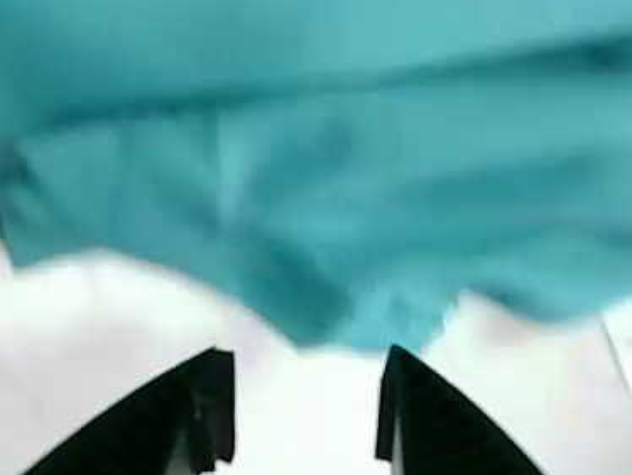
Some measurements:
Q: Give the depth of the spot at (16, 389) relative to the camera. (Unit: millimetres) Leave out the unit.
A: 162
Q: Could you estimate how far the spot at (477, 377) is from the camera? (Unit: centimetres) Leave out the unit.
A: 17.4
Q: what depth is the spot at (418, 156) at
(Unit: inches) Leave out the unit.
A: 5.4
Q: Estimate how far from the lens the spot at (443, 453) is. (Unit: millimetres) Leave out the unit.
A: 104
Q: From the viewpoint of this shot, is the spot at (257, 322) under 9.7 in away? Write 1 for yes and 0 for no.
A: 1
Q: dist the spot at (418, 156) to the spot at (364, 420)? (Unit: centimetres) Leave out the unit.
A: 7.1
